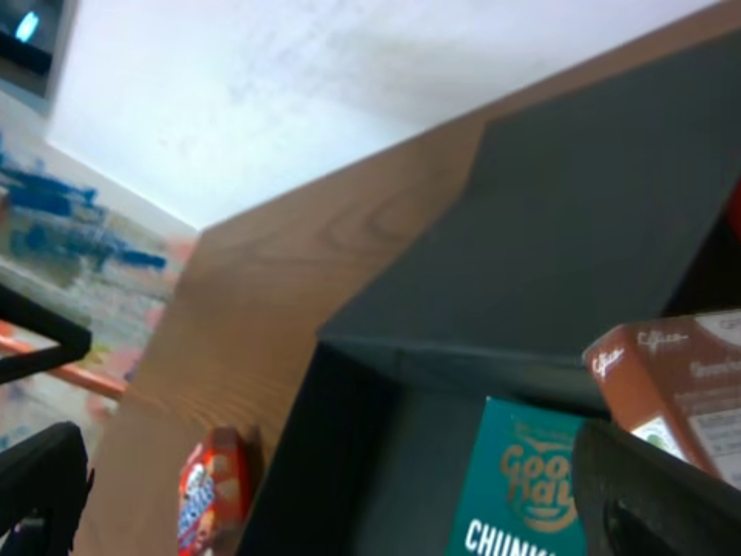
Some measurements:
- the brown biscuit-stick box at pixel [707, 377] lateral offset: 106 millimetres to the right
